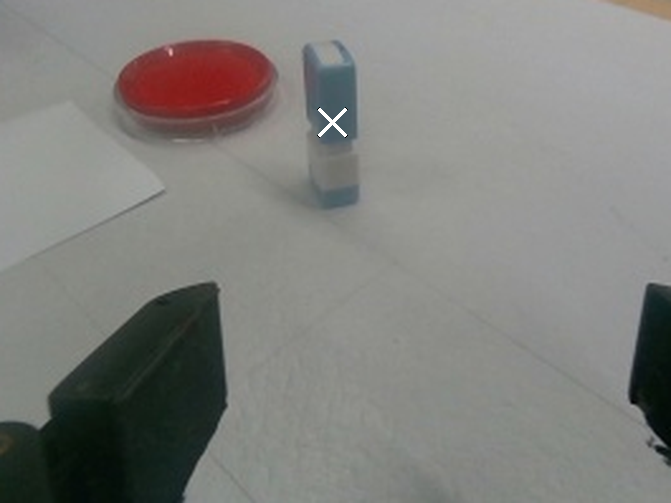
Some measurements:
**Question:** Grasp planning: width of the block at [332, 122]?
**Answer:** 1.7 cm

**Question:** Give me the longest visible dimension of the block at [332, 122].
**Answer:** 6.2 cm

